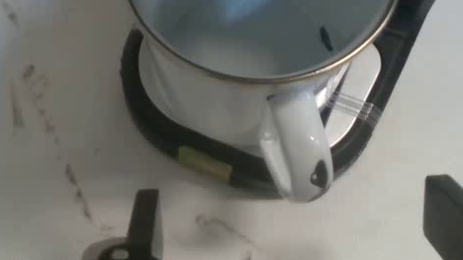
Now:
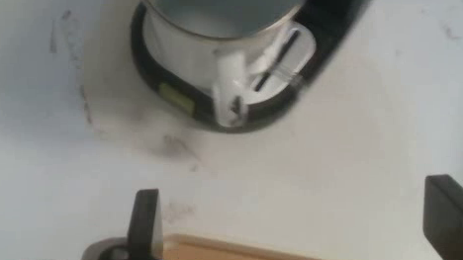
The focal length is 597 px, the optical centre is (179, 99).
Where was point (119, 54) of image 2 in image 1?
[110, 113]
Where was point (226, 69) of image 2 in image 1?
[293, 121]
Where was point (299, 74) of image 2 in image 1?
[367, 102]
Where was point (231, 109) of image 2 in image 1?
[313, 181]
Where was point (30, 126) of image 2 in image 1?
[3, 237]
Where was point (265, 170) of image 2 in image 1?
[346, 242]
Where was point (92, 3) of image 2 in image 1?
[61, 49]
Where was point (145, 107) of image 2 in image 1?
[161, 180]
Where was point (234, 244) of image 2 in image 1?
out of view
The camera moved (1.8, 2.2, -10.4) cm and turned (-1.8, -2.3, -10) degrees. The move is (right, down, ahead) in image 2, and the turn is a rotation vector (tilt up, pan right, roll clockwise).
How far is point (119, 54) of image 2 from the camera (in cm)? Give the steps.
In image 1: (110, 113)
Lens distortion: small
With the camera's turn undone = (110, 113) rotated by (1.8, 2.3, 10) degrees = (134, 84)
Parallax in y = 84 - 54 = 30 px
Pixels from centre = 84 - 99 = -15 px
Depth = (focal length × move down - pixels from centre × move ahead) / parallax = (597 × 2.2 - (-15) × (-10.4)) / 30 = (1313.4 - 156) / 30 = 1157.4 / 30 = 38.6 cm
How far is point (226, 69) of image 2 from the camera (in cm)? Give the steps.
In image 1: (293, 121)
Lens distortion: small
With the camera's turn undone = (293, 121) rotated by (1.8, 2.3, 10) degrees = (314, 124)
Parallax in x = 314 - 226 = 88 px
Pixels from centre = 314 - 179 = 135 px
Depth = (focal length × move right - pixels from centre × move ahead) / parallax = (597 × 1.8 - 135 × (-10.4)) / 88 = (1074.6 - (-1404)) / 88 = 2478.6 / 88 = 28.2 cm
